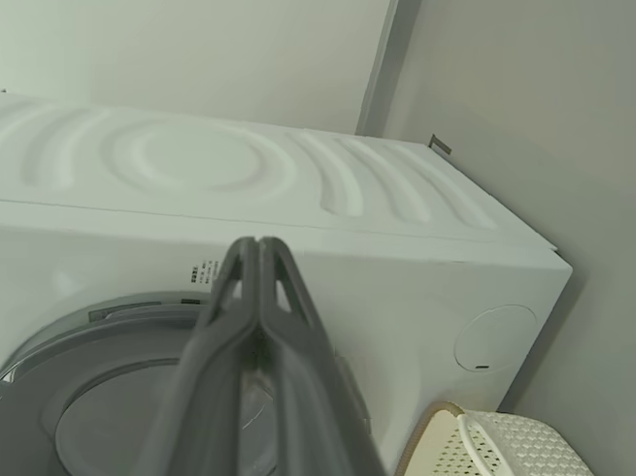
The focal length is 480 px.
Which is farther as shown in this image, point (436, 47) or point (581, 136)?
point (436, 47)

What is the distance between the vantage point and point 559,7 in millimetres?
623

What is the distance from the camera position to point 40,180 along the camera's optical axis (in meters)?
0.412

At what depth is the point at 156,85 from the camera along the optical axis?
35.77 inches

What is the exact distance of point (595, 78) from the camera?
0.572 metres

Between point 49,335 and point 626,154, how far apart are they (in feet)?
1.959

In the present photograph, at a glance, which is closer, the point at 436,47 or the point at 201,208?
the point at 201,208

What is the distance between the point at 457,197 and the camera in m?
0.619

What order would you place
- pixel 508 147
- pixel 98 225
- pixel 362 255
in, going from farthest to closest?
1. pixel 508 147
2. pixel 362 255
3. pixel 98 225

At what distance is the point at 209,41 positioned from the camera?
2.943 ft

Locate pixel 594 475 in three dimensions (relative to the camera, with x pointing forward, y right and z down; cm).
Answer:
(54.5, 27.8, 24.1)

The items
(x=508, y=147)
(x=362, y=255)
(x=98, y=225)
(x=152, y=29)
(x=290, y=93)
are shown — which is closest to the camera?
(x=98, y=225)

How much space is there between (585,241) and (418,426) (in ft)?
0.977

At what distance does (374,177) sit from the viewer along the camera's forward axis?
0.604 m

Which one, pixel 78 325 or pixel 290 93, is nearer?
pixel 78 325

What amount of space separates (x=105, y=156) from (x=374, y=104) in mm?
712

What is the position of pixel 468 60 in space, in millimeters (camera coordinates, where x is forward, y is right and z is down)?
(779, 232, -278)

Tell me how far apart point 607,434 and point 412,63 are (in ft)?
2.213

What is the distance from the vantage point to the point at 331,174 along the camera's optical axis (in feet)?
1.898

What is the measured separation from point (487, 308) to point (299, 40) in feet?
2.116

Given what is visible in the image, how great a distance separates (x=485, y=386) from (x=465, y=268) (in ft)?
0.644

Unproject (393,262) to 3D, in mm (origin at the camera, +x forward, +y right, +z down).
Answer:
(493, 72, 23)

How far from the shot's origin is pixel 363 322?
0.527m
